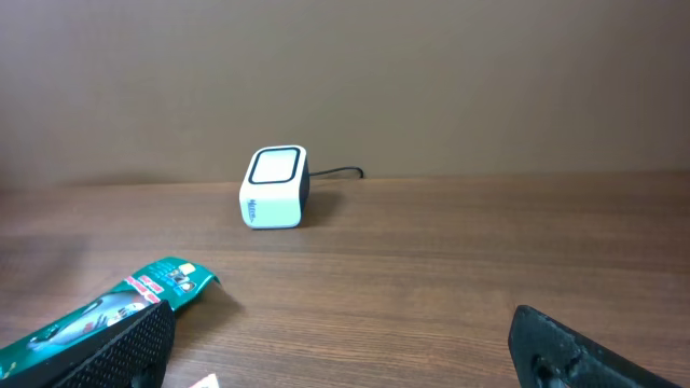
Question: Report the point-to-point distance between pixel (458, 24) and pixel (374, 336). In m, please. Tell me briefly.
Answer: The distance of pixel (458, 24) from pixel (374, 336) is about 0.437 metres.

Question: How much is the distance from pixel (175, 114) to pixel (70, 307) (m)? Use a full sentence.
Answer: Taking depth into account, pixel (175, 114) and pixel (70, 307) are 0.383 metres apart.

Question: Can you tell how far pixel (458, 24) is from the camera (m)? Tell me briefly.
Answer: The picture puts pixel (458, 24) at a depth of 0.499 metres.

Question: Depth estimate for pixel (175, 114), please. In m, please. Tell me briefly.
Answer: Along the camera's viewing axis, pixel (175, 114) is 0.663 metres out.

